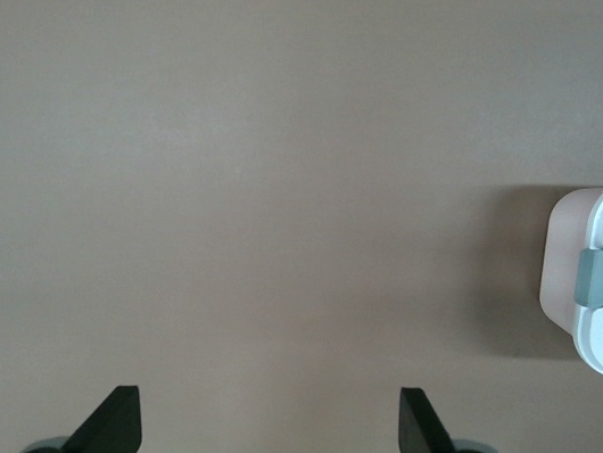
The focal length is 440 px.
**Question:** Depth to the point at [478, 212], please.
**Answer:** 25.1 inches

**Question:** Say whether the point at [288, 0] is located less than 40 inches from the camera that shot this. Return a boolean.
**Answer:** true

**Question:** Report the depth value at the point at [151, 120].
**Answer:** 24.8 inches

